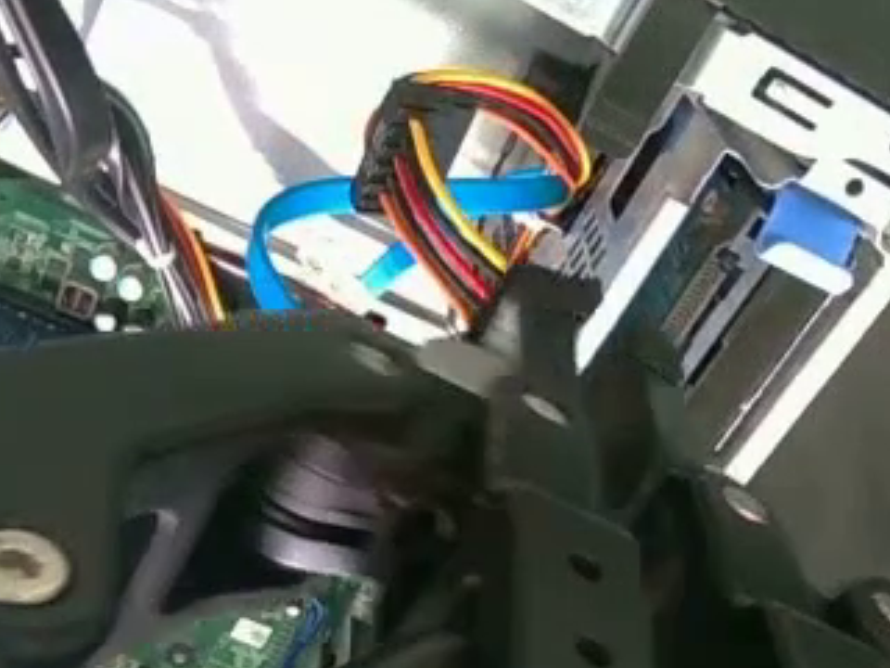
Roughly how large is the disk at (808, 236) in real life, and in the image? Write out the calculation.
Real size ≈ 1.7 cm
Endpoints: (766, 215), (853, 259)
Size in pixels = sqrt((853 - 766)^2 + (259 - 215)^2) = 97 px
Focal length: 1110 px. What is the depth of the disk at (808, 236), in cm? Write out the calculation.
Distance from the camera = focal length * real size / size in pixels = 1110 * 1.7 / 97 = 19.5 cm
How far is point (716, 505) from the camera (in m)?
0.125
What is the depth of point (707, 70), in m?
0.161
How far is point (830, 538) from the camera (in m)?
0.270
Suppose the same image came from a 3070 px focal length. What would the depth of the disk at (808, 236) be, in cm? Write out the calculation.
Distance from the camera = focal length * real size / size in pixels = 3070 * 1.7 / 97 = 53.8 cm
